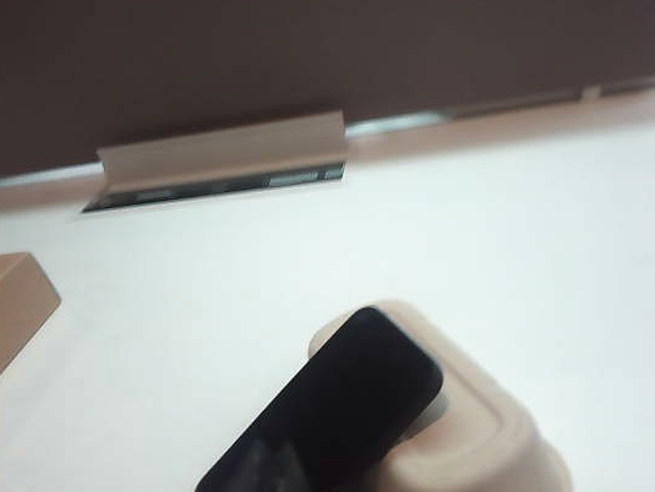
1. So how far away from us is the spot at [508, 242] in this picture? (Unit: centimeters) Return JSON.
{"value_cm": 51.3}
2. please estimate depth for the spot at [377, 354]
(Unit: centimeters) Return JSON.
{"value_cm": 32.3}
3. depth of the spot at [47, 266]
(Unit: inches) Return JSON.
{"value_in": 26.2}
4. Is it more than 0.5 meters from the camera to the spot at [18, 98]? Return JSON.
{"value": true}
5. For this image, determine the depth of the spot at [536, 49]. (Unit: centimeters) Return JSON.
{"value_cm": 71.3}
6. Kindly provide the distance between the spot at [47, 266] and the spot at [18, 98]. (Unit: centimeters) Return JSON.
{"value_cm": 30.9}
